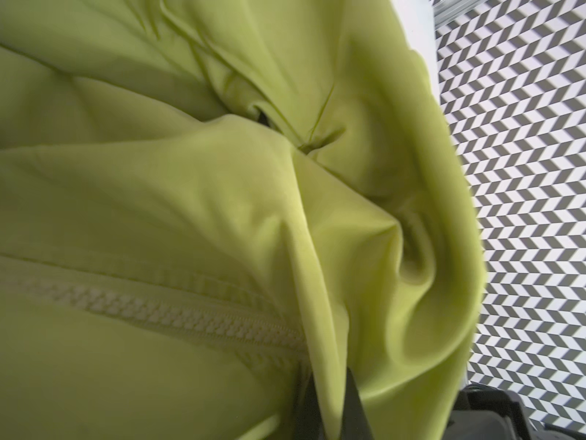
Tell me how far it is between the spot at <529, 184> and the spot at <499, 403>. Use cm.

~55.5 cm

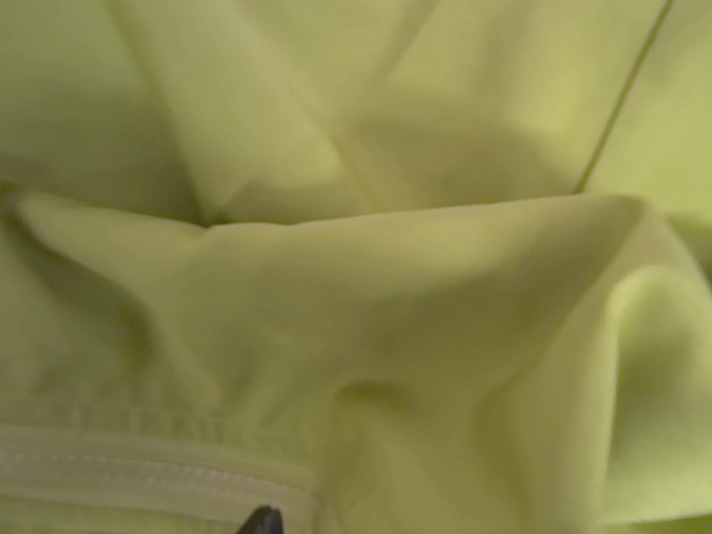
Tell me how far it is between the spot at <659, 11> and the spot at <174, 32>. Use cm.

~11.1 cm

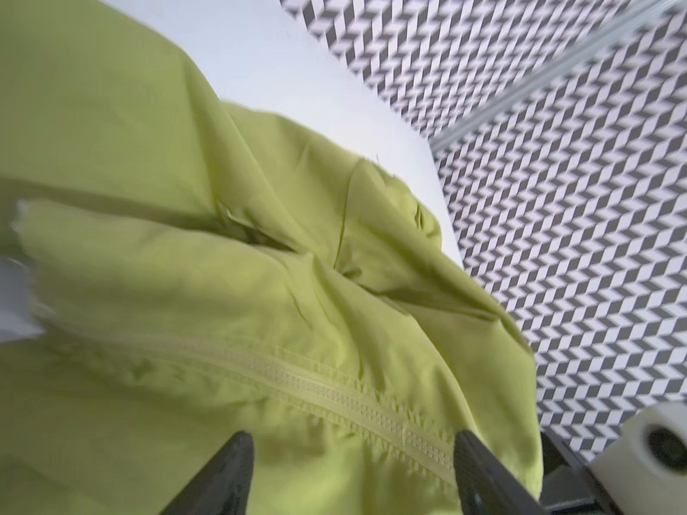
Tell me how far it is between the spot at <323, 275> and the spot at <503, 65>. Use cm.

~66.5 cm

